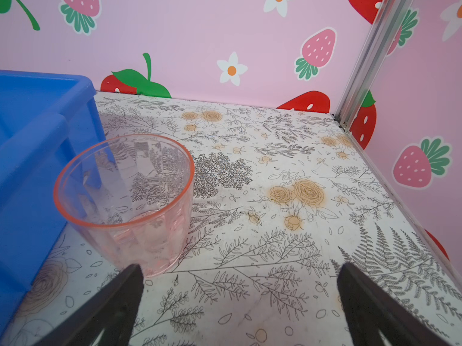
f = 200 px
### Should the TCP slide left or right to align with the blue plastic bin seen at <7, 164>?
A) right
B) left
B) left

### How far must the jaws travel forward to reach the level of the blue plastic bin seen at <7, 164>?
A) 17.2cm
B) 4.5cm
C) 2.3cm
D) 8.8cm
B) 4.5cm

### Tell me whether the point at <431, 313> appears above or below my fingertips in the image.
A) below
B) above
A) below

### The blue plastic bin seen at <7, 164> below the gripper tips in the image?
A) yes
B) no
B) no

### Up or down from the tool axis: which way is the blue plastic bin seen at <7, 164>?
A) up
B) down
A) up

